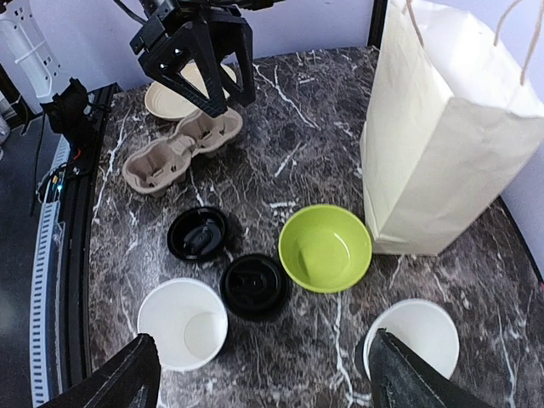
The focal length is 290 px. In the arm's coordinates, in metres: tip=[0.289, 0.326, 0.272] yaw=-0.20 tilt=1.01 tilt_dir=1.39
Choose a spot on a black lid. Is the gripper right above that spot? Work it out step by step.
Black lid: at (197, 234)
Where the gripper would land: (271, 363)
Error right in the picture ≈ -0.103 m
Error up in the picture ≈ 0.173 m
Picture right, in the arm's axes = (cos(yaw), sin(yaw)) = (cos(-0.20), sin(-0.20)) = (0.980, -0.199)
Picture up, in the arm's axes = (-sin(yaw), cos(yaw)) = (0.199, 0.980)
Move = error right × picture right + error up × picture up = -0.103 × (0.980, -0.199) + 0.173 × (0.199, 0.980) = (-0.067, 0.190) m
Goal = tip + move = (0.289, 0.326) + (-0.067, 0.190) = (0.222, 0.516) m
Distance to move = √((-0.067)² + 0.190²) = 0.201 m
Lined up (within 0.02 m)? 0.201 ≥ 0.02, so no
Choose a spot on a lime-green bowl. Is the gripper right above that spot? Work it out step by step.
Lime-green bowl: at (325, 242)
Where the gripper would land: (271, 363)
Error right in the picture ≈ 0.074 m
Error up in the picture ≈ 0.155 m
Picture right, in the arm's axes = (cos(yaw), sin(yaw)) = (cos(-0.20), sin(-0.20)) = (0.980, -0.199)
Picture up, in the arm's axes = (-sin(yaw), cos(yaw)) = (0.199, 0.980)
Move = error right × picture right + error up × picture up = 0.074 × (0.980, -0.199) + 0.155 × (0.199, 0.980) = (0.103, 0.137) m
Goal = tip + move = (0.289, 0.326) + (0.103, 0.137) = (0.392, 0.463) m
Distance to move = √(0.103² + 0.137²) = 0.171 m
Lined up (within 0.02 m)? 0.171 ≥ 0.02, so no
